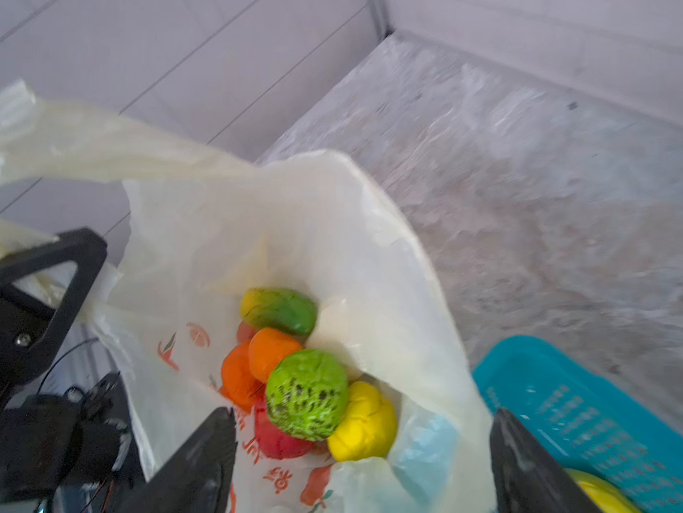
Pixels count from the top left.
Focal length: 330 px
Is the green fruit at (306, 389) narrow enough for a 100 mm grip?
Answer: Yep
From the green fruit at (306, 389), in which camera directions and by how much does the yellow lemon at (362, 439) lie? Left/right, up/down, forward/back please. (in mm)
Answer: 47 right / 36 down / 6 back
